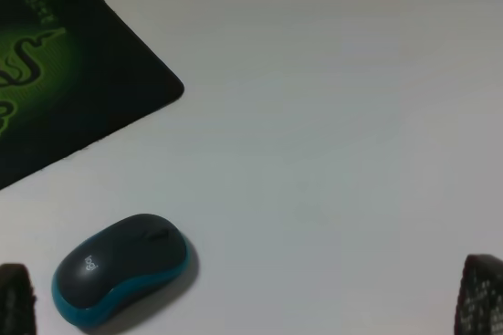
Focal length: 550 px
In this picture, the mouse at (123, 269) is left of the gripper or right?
left
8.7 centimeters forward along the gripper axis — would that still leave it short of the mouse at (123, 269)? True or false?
true
